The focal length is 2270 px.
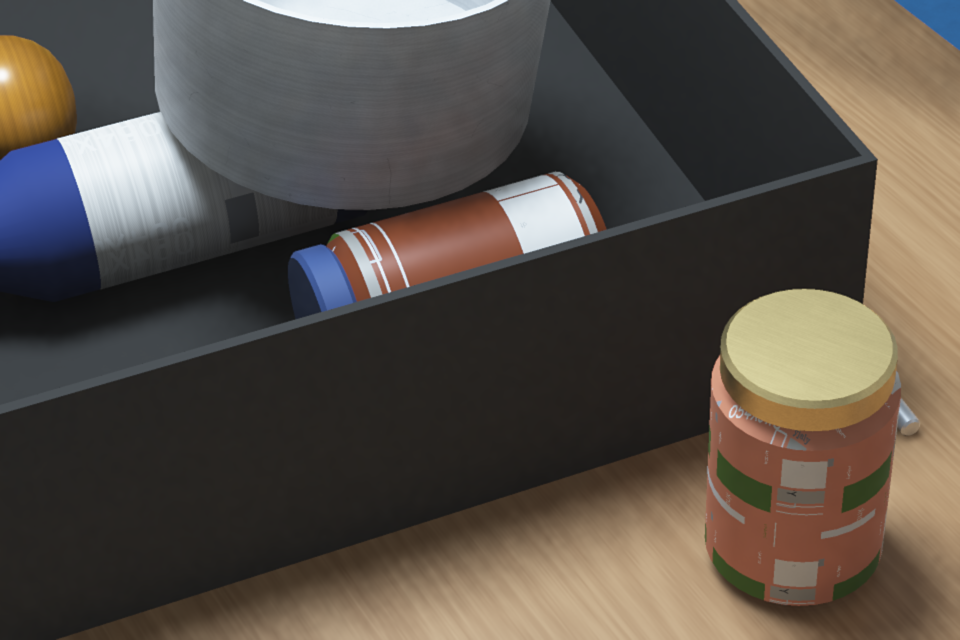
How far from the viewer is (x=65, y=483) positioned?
0.817 meters

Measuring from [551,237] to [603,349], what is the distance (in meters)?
0.067

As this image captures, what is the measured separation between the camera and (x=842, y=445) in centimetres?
80.2

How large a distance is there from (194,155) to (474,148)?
11.8 cm

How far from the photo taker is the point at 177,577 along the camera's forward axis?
2.854ft

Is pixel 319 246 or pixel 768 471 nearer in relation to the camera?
pixel 768 471

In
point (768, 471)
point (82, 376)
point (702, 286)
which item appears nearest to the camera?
point (768, 471)

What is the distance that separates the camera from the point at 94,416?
803 mm

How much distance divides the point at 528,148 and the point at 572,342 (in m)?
0.225

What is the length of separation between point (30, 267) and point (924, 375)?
0.380 m

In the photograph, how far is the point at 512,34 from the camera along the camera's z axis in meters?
0.915

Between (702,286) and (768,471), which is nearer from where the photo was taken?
(768,471)

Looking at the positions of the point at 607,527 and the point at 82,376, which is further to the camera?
the point at 82,376

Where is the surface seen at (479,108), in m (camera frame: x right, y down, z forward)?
(0.000, -0.086, 0.929)

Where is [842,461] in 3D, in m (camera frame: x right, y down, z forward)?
(0.129, 0.050, 0.807)

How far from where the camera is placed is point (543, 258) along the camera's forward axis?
838 mm

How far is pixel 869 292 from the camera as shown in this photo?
0.997 m

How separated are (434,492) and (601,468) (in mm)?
73

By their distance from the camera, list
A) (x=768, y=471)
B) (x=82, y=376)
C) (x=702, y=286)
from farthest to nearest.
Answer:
(x=82, y=376), (x=702, y=286), (x=768, y=471)

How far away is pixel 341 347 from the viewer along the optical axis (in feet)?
2.715

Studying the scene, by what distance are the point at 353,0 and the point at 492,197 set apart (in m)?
0.151

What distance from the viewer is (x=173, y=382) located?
0.807 m

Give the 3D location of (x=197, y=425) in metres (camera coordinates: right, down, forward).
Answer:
(-0.102, 0.038, 0.824)
